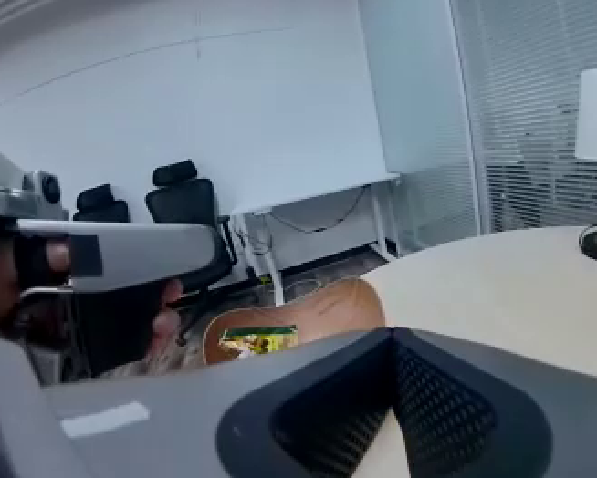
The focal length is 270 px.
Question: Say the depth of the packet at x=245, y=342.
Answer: about 0.416 m

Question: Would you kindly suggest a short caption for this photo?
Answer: Gripper's view of an office room

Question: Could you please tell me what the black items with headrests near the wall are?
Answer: They are office chairs.

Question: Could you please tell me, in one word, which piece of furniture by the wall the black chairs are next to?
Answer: Desk

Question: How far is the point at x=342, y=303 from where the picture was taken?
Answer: about 0.437 m

